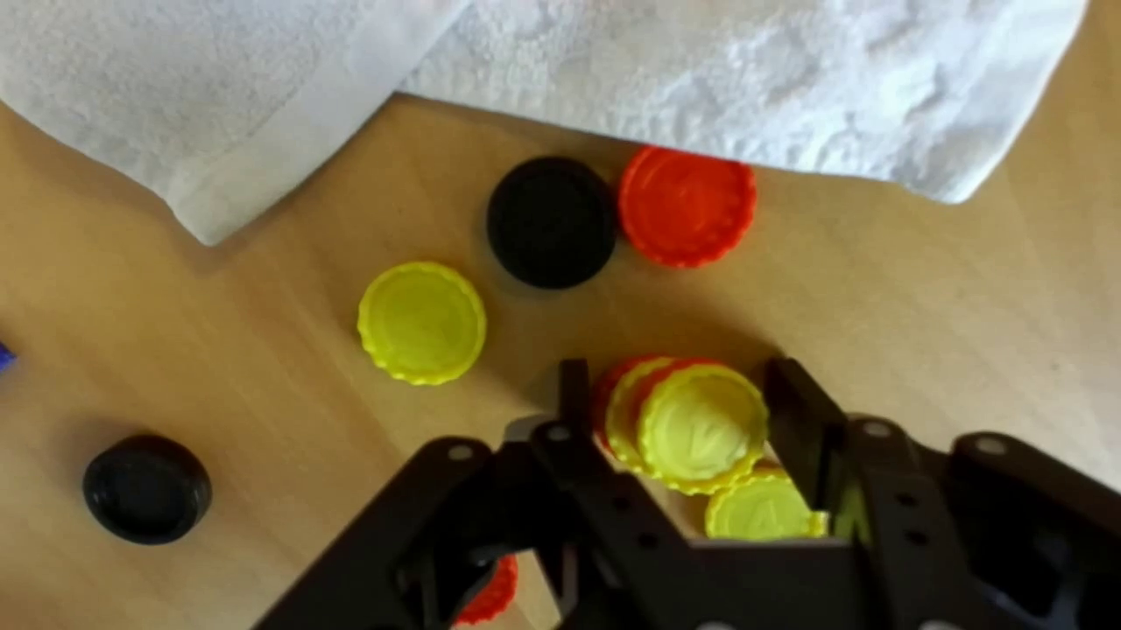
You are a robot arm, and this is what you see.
width (the yellow disc at pixel (422, 316))	3.2 centimeters
true width of the black disc at pixel (550, 217)	3.0 centimeters
